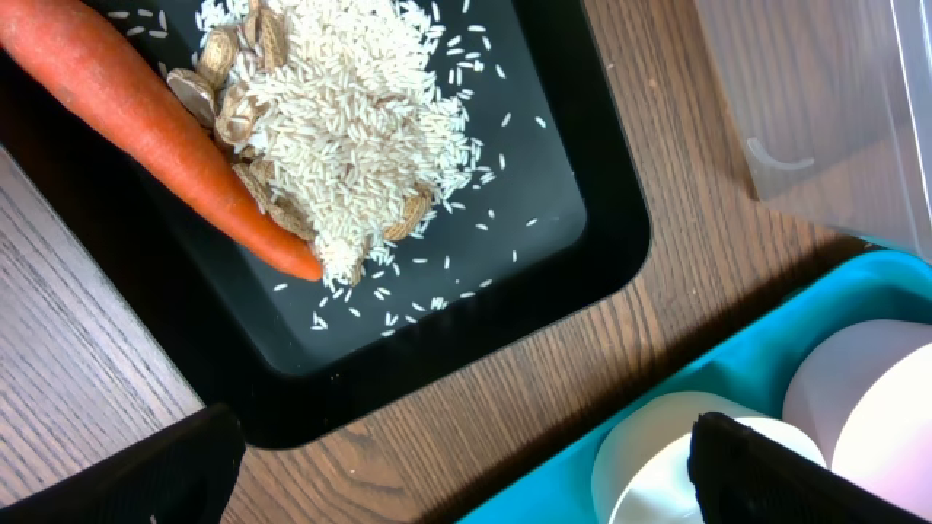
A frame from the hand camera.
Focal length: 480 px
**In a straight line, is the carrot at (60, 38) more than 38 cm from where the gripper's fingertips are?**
No.

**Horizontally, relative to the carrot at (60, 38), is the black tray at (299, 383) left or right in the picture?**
right

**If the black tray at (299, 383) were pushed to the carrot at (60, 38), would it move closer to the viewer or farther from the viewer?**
closer

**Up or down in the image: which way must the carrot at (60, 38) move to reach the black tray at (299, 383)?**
down

